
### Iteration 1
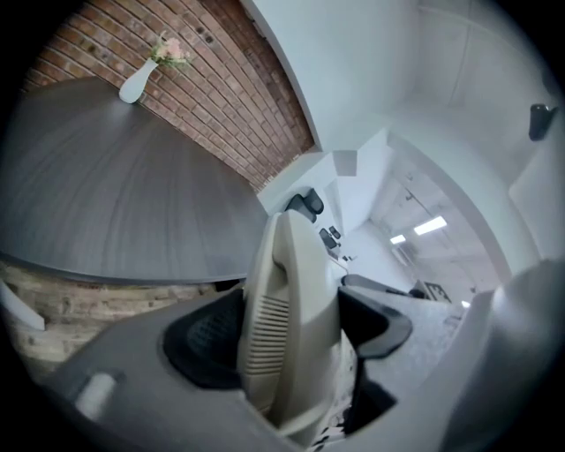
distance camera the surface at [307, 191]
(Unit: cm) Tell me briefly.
The depth is 138.9 cm.

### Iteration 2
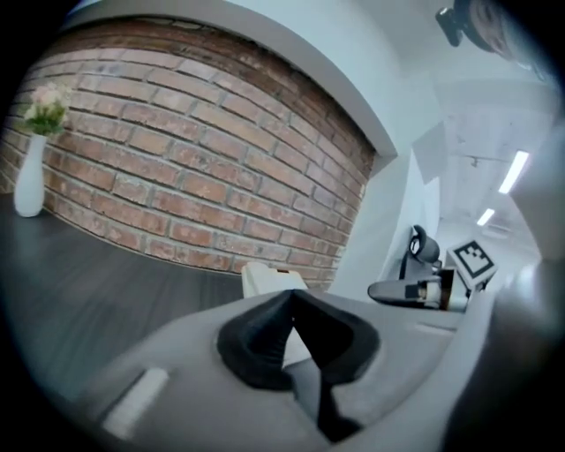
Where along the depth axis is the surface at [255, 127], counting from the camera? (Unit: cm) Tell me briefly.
Close to 32.6 cm.
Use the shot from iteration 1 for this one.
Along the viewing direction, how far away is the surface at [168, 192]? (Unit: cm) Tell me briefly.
29.0 cm.
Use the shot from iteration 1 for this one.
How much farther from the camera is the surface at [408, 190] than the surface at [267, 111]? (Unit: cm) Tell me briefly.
Just about 163.7 cm.
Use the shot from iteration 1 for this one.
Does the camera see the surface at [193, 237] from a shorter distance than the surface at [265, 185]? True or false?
true
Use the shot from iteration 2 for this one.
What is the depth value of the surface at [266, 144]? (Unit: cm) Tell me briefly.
35.3 cm, roughly.
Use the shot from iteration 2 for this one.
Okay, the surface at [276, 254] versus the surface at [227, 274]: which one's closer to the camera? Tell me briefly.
Looks like the surface at [227, 274].
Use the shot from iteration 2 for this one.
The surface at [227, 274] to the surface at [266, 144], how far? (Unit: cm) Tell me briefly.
40.2 cm
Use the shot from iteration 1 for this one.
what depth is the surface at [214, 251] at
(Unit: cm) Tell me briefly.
32.1 cm or so.
